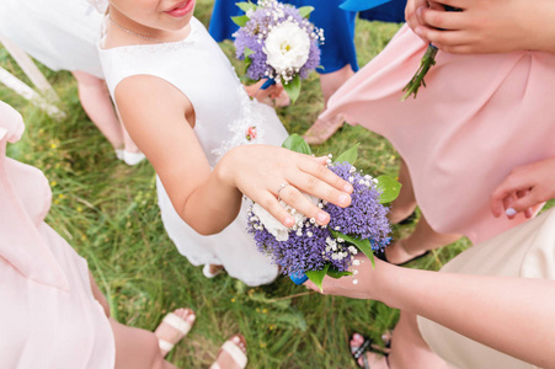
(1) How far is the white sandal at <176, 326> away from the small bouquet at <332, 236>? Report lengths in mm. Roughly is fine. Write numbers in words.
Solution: Seven hundred fifty-one millimetres
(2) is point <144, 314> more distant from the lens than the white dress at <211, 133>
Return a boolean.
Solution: True
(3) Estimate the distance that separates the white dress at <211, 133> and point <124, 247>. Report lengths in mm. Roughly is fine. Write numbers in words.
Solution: Six hundred thirty-five millimetres
